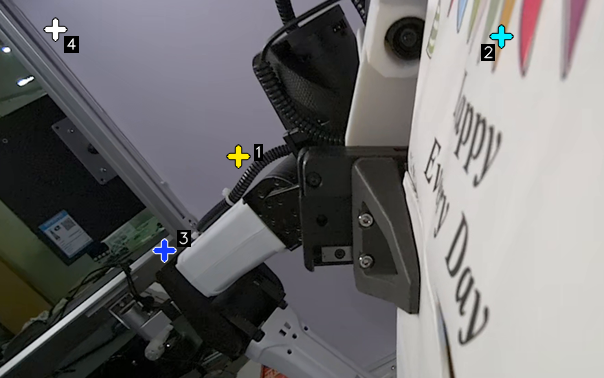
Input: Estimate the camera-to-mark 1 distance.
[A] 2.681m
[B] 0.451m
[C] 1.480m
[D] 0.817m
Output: D
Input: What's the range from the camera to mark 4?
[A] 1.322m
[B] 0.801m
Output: B
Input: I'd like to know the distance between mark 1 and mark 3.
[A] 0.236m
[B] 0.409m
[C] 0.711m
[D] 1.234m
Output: A
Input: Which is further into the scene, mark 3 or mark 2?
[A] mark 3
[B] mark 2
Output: A
